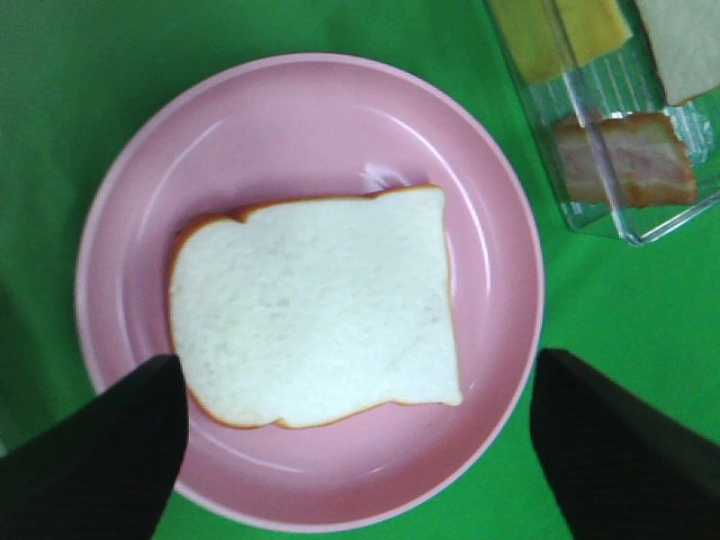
fingertip-to-round pink plate at (294, 124) distance - 6.3 in
left/right shift for the bread slice at (311, 317) - left: 0.7 in
forward gap from fingertips along the gripper's pointing direction to the bread slice at (311, 317) - 4.3 in
